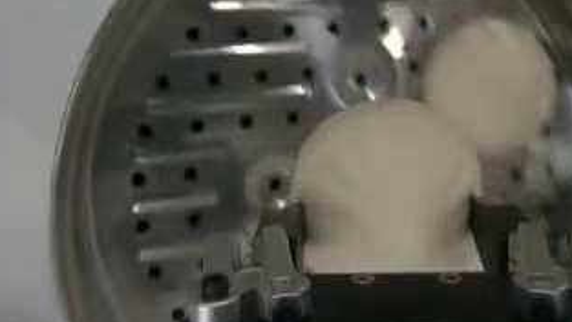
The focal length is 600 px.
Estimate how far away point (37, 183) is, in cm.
40.8
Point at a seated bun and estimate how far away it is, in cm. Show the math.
Position in the image: (492, 81)
Edges: (447, 35), (541, 130)
Size in the image = √((541 - 447)² + (130 - 35)²) = 134 px
Physical size ≈ 7.2 cm
Distance = focal length × physical size / size in the image = 600 × 7.2 / 134 = 32.2 cm
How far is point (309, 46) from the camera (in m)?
0.32
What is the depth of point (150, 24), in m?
0.30
